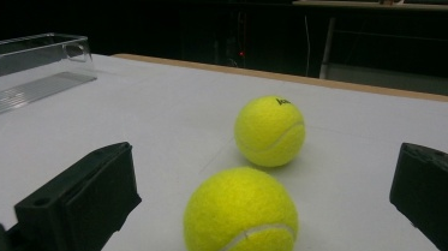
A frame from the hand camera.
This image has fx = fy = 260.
Which of the yellow tennis ball at [270, 124] or the fuzzy yellow-green tennis ball at [240, 220] would a wiper moving upward from the image's bottom border reach sooner? -> The fuzzy yellow-green tennis ball
Would the lens need a shorter focus distance for the fuzzy yellow-green tennis ball at [240, 220] than for the yellow tennis ball at [270, 124]? -> Yes
